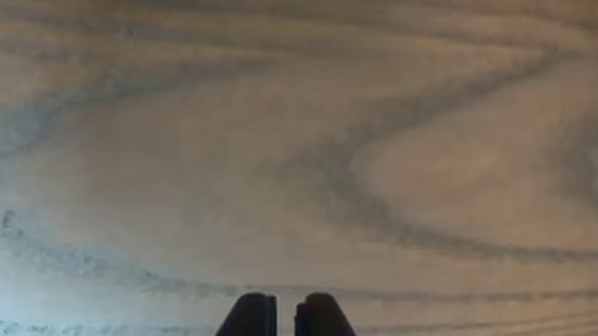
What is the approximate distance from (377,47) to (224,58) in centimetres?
5.2

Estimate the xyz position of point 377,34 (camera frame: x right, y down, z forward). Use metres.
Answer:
(0.026, -0.044, 0.235)

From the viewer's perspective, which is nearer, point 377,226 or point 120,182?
point 120,182

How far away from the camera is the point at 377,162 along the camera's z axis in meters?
0.241

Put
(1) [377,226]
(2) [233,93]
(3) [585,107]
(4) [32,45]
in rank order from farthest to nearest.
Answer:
(3) [585,107] > (1) [377,226] > (2) [233,93] > (4) [32,45]

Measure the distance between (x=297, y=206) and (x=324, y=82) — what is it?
0.133ft

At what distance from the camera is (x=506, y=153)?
0.257 meters

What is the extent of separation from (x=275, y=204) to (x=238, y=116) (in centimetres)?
3.1

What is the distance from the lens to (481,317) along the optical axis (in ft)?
0.859

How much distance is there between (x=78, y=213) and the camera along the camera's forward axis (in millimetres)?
211

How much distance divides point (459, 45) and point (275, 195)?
8.2 cm

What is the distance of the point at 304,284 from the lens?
23.8 centimetres

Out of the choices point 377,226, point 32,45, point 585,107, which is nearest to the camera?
point 32,45

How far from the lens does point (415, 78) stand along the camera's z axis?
0.241 m

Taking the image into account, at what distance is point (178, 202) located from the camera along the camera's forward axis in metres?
0.220

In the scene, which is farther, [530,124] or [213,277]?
[530,124]

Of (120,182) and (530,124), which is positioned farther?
(530,124)

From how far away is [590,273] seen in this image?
27.6 centimetres

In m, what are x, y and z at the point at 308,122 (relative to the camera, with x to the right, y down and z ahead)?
(0.003, -0.015, 0.231)

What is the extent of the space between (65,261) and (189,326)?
43mm

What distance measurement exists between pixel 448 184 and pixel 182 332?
100mm

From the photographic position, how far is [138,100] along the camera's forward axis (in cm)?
21.2

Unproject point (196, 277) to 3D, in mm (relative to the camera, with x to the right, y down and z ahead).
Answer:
(-32, 33, 225)
